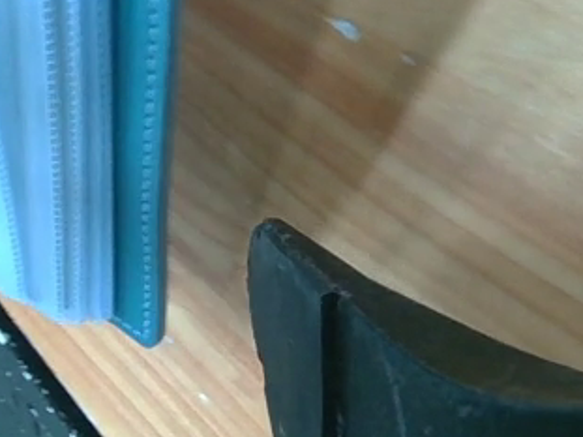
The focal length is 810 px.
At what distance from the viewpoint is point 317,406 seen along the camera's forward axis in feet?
0.354

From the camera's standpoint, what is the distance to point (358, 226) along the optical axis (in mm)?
176

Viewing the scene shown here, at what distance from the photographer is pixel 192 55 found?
7.88 inches

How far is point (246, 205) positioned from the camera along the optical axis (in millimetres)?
194

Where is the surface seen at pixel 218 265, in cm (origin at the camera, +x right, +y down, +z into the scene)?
(-1.8, 1.1, 20.2)

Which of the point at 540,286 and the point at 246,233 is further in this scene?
the point at 246,233

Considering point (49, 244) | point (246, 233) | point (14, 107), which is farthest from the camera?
point (246, 233)

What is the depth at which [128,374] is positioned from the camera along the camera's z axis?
227 mm

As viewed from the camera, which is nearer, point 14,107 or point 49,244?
point 14,107

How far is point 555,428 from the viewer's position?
5.6 centimetres

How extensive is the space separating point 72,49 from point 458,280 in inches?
3.30

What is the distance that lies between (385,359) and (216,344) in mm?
123

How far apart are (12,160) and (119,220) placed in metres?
0.025

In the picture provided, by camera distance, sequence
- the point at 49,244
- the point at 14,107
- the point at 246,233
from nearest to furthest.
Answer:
the point at 14,107 < the point at 49,244 < the point at 246,233

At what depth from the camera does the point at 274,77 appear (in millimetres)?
185

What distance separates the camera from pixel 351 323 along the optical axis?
0.096 metres

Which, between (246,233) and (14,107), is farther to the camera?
(246,233)

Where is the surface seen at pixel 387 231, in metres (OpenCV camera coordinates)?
(0.018, 0.002, 0.172)

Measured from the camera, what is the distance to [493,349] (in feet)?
0.301

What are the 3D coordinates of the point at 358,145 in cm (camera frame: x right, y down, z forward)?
(1.3, -1.5, 17.3)

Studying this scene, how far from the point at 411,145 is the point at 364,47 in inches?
0.88

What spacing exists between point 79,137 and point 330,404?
0.225ft

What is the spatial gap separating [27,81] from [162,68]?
0.024m
